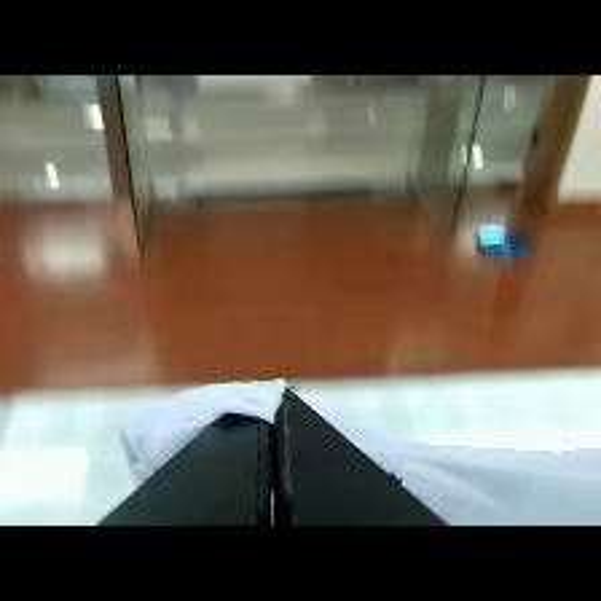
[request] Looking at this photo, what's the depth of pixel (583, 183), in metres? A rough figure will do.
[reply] 2.0 meters
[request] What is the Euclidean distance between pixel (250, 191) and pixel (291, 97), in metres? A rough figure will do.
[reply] 0.3 meters
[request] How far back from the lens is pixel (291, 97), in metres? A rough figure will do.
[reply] 1.7 meters
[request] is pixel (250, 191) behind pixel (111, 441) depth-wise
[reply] yes
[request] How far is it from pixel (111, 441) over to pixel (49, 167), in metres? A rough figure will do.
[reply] 1.0 meters
